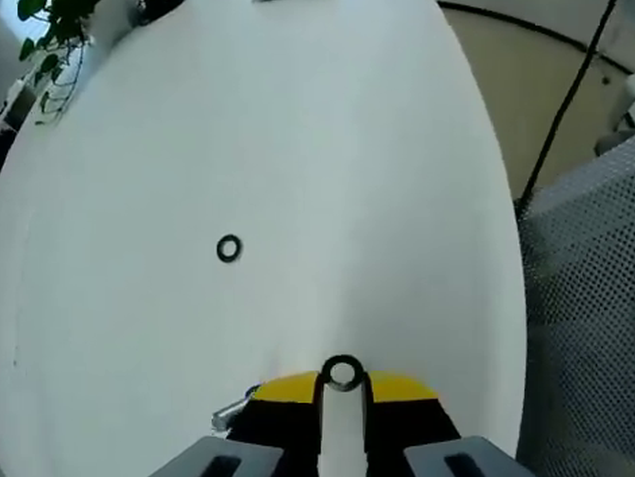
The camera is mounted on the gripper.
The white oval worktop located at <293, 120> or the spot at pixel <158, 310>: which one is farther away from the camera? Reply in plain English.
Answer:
The white oval worktop located at <293, 120> sits farther back.
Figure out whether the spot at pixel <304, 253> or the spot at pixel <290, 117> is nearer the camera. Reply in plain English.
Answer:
That would be the spot at pixel <304, 253>.
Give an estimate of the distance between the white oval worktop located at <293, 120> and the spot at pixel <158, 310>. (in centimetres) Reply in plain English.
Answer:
About 17.9cm apart.
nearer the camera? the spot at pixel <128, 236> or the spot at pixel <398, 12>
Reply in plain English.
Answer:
The spot at pixel <128, 236> is in front.
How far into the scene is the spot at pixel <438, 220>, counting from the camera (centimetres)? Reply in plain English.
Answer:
Depth: 16.8cm.
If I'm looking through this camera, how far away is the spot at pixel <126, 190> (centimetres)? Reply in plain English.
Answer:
About 22.7cm.
